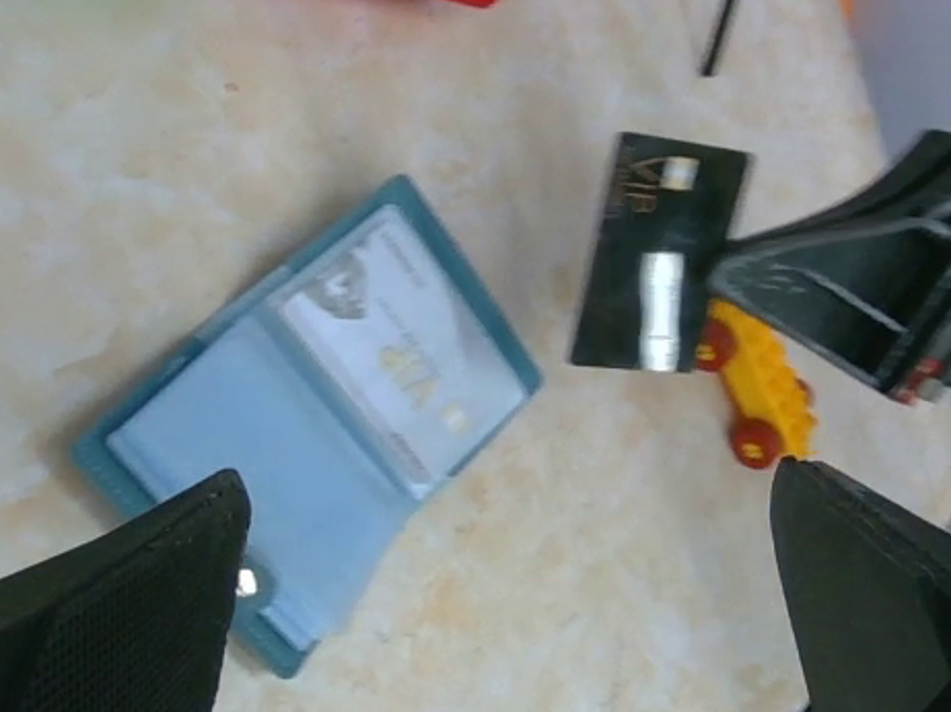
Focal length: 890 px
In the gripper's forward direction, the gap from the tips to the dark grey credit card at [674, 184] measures 165 mm.
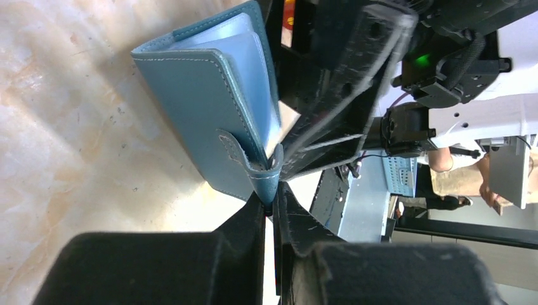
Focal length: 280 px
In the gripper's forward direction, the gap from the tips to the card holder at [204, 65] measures 13 mm.
